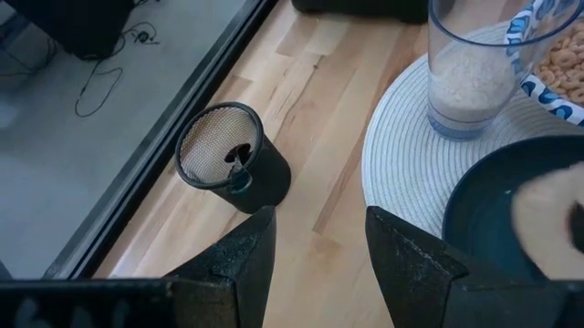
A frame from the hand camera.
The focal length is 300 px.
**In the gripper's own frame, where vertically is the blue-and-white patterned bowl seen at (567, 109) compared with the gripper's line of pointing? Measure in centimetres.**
1.7 cm up

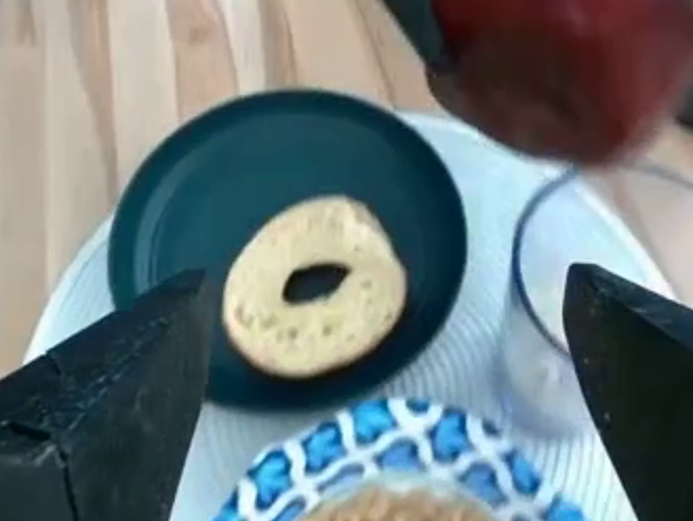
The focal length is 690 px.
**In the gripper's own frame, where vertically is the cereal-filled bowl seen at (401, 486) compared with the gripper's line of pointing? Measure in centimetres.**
19.3 cm down

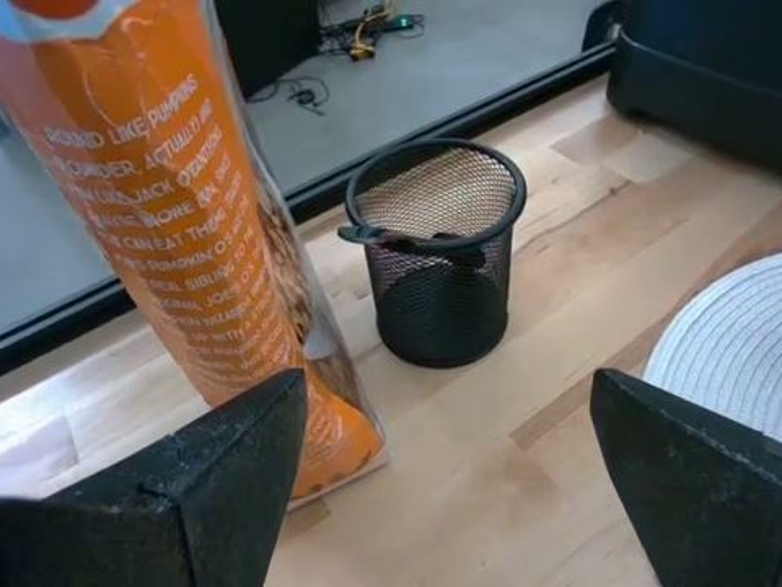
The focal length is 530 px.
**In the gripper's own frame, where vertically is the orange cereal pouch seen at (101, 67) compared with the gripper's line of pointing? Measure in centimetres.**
6.1 cm up

